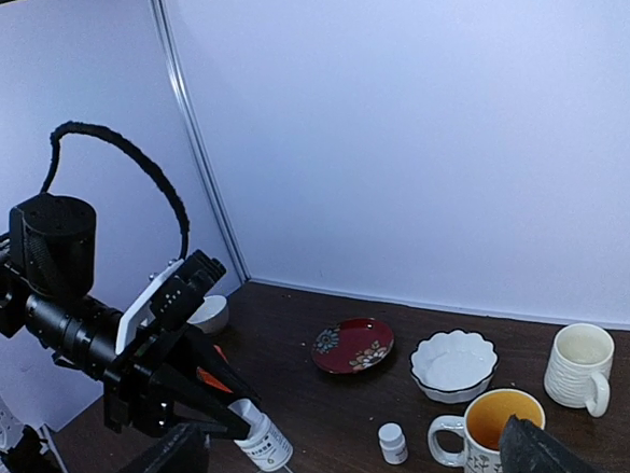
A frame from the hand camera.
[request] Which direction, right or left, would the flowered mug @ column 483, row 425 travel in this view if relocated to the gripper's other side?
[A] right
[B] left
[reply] B
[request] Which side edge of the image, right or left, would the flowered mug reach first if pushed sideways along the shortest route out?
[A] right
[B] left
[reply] A
